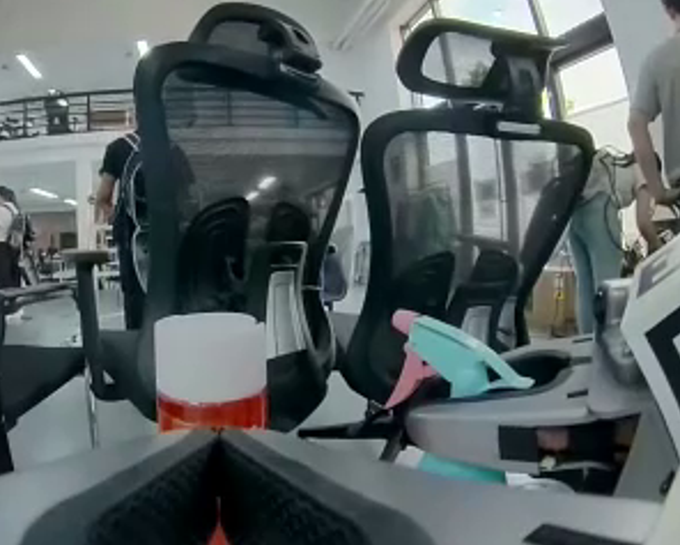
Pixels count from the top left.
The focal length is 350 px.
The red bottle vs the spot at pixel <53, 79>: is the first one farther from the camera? Nope.
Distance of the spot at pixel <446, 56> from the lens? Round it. 60 cm.
